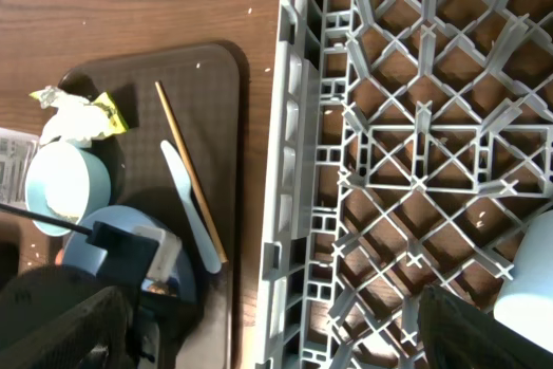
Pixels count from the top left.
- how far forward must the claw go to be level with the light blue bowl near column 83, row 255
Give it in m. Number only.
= 0.264
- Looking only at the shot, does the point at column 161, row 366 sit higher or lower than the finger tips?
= Lower.
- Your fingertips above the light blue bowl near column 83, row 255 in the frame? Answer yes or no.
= No.
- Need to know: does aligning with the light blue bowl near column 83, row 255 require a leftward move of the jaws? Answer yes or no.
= Yes.
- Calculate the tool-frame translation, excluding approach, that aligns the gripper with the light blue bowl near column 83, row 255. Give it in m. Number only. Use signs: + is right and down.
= [-0.230, 0.170]
